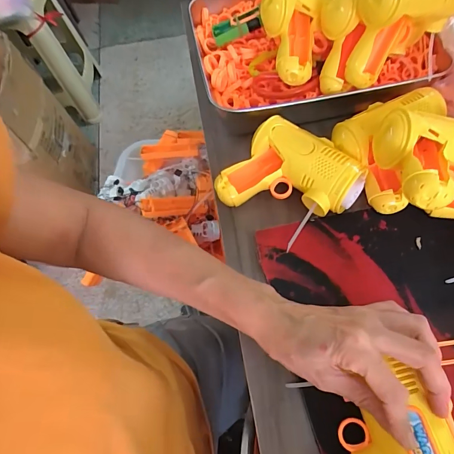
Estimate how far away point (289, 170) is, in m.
0.343
